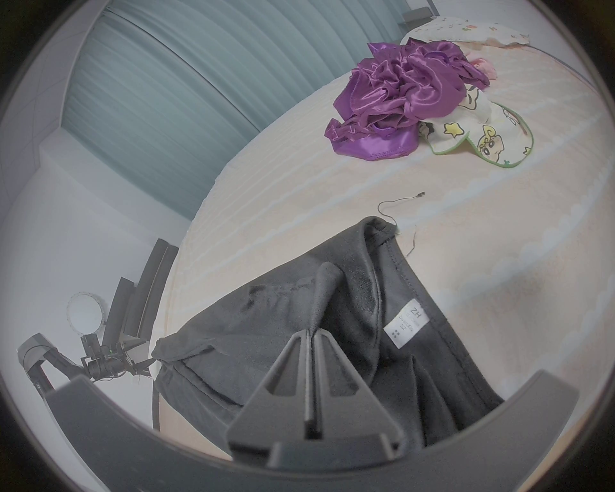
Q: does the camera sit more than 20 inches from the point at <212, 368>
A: No.
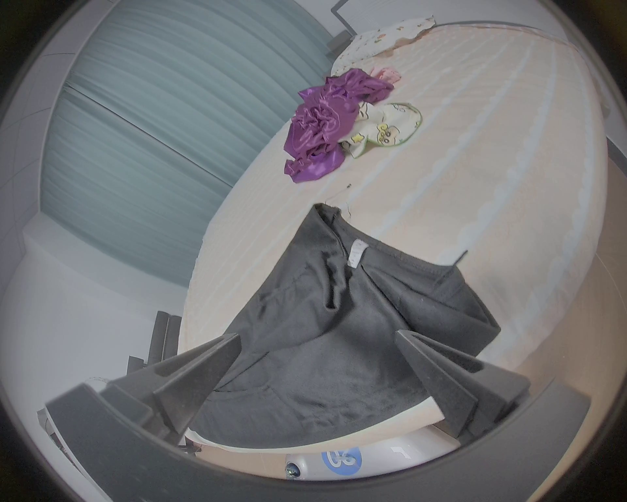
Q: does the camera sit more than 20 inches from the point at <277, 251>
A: No.
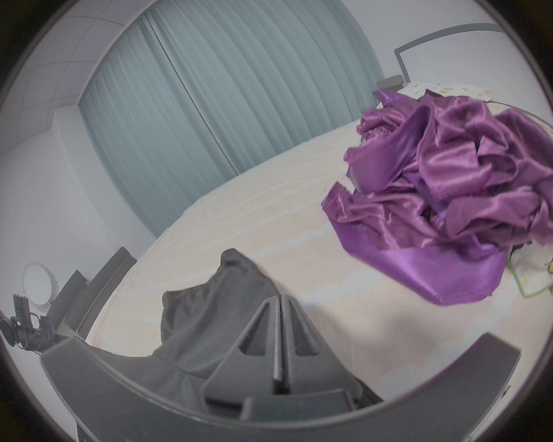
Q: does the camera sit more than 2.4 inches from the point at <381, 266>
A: Yes.
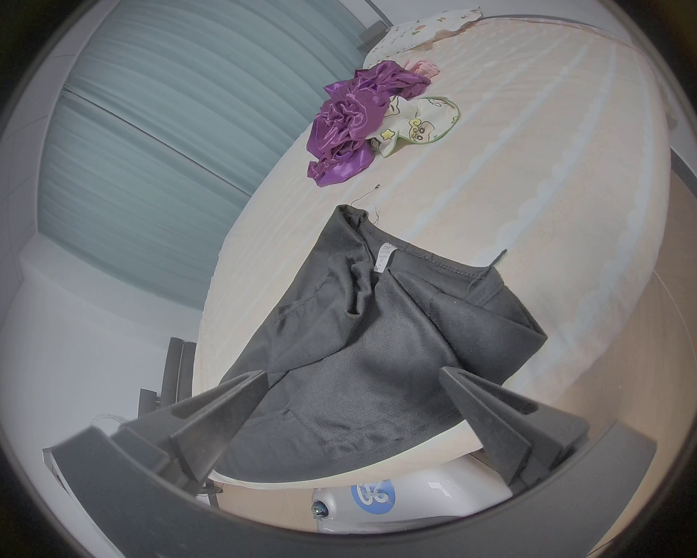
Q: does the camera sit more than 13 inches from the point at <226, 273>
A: Yes.
